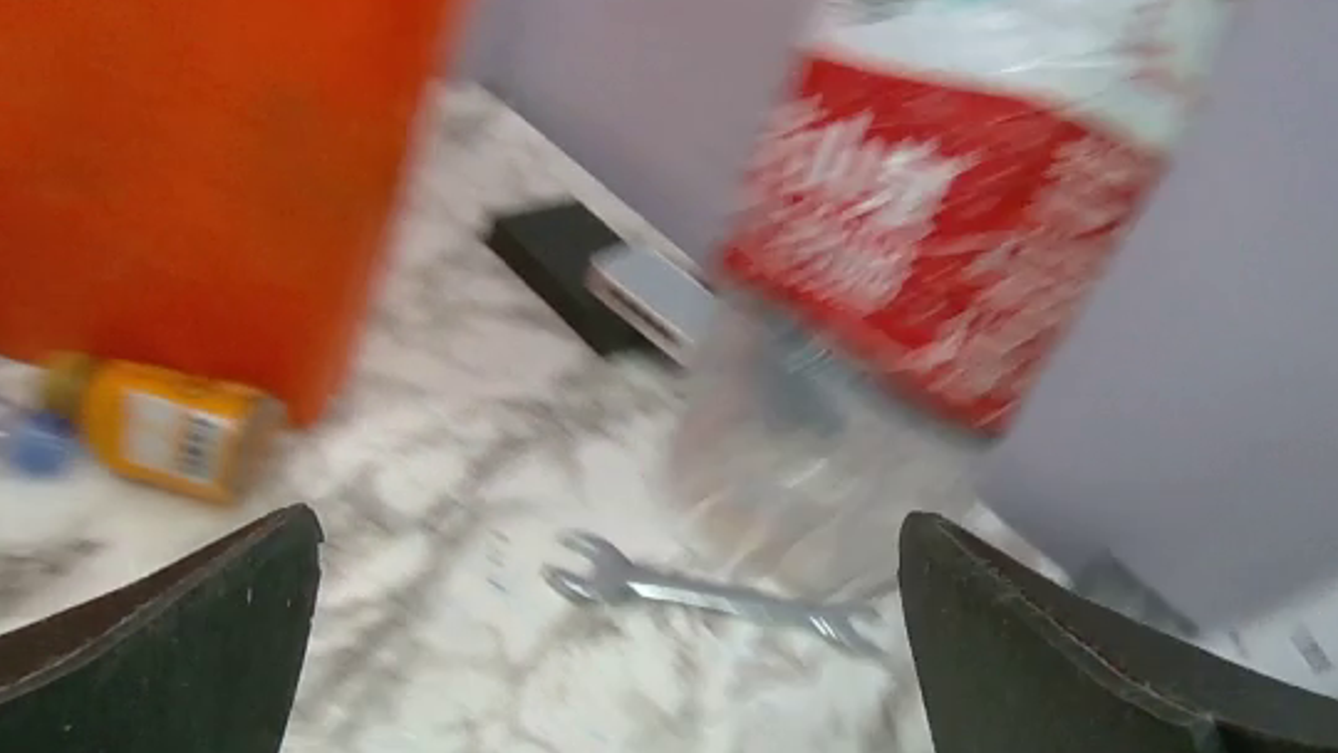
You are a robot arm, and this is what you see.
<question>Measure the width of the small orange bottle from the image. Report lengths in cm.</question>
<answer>5.9 cm.</answer>
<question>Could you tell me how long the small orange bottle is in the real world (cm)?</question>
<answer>11.5 cm.</answer>
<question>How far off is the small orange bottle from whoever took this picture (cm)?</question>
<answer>48.4 cm.</answer>
